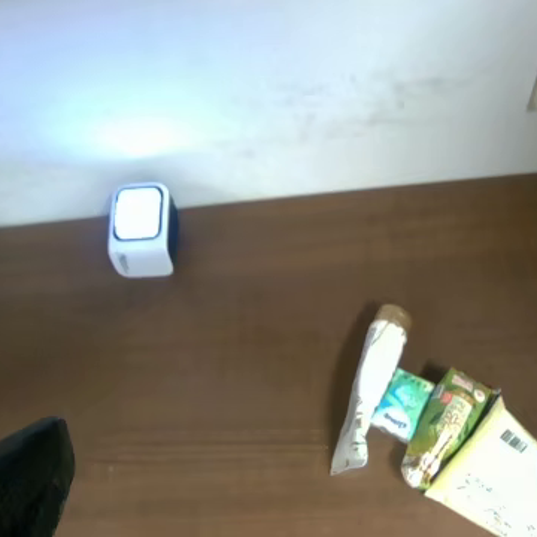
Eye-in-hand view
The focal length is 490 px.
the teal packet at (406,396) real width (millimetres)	47
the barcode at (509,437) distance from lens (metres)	0.504
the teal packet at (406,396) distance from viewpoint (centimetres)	56.8
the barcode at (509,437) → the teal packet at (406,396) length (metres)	0.118
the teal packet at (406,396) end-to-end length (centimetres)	7.4
